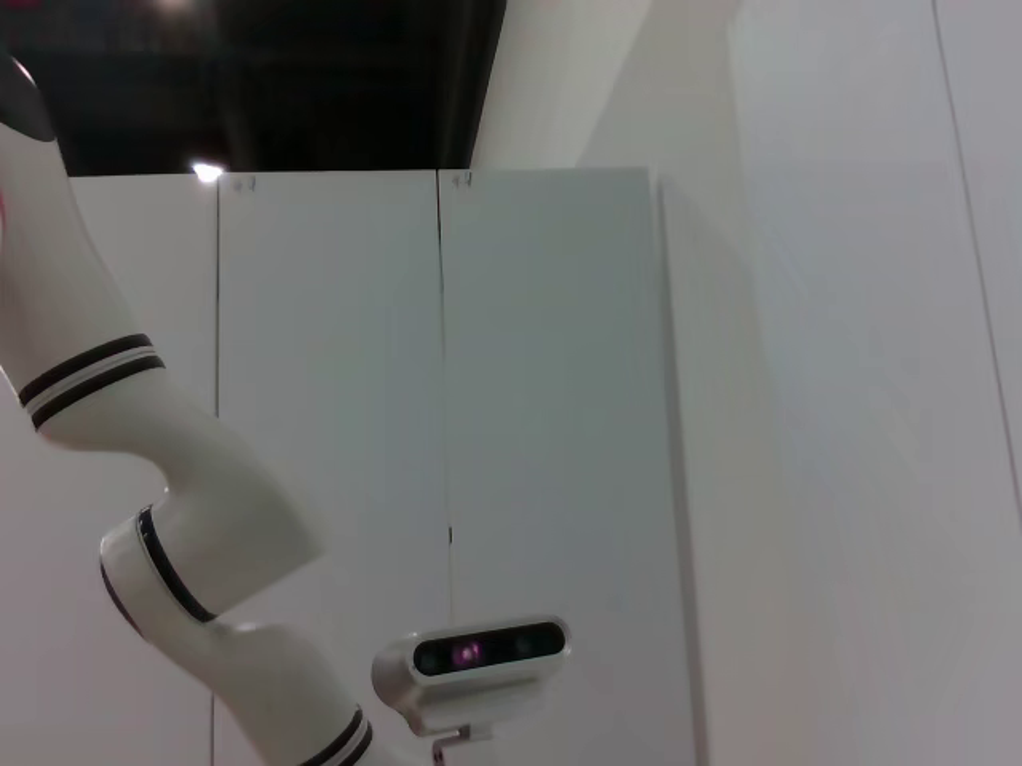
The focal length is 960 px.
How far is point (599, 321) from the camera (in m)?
1.34
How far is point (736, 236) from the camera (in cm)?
112.3
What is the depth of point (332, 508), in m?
1.25
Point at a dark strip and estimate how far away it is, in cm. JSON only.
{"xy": [147, 530], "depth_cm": 51.9}
